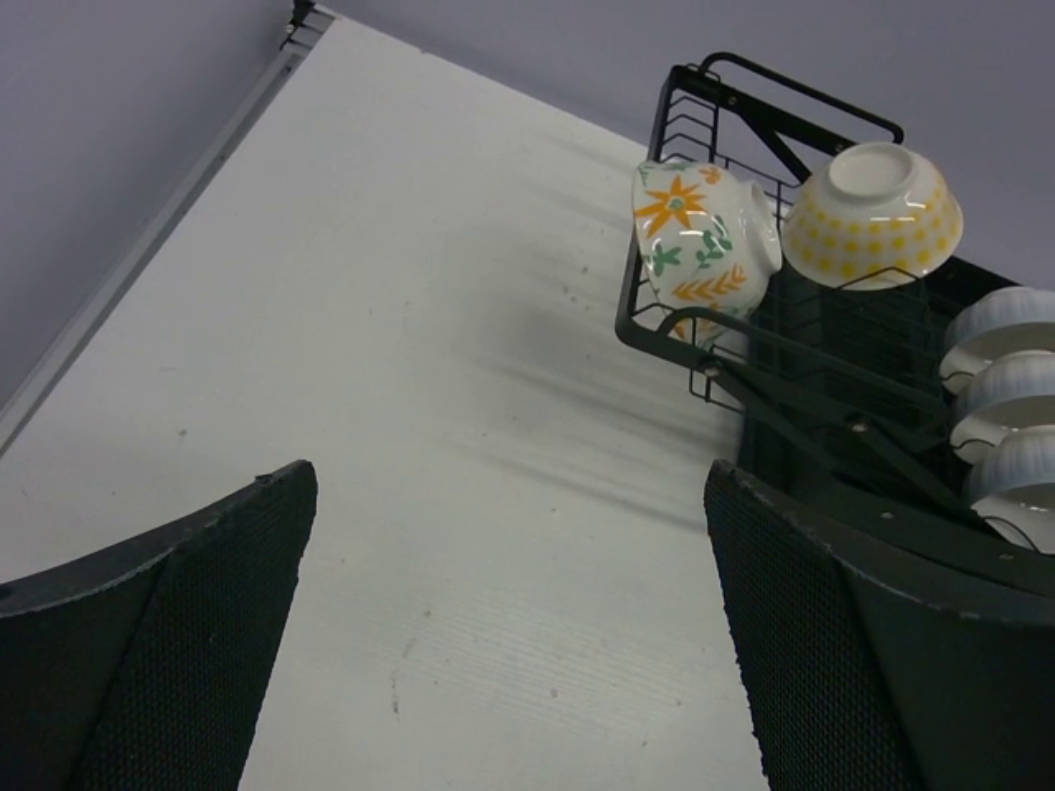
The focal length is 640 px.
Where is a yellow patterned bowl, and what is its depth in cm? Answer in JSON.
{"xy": [874, 223], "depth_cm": 42.0}
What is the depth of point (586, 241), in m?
0.58
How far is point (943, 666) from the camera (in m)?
0.06
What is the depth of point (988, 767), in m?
0.06
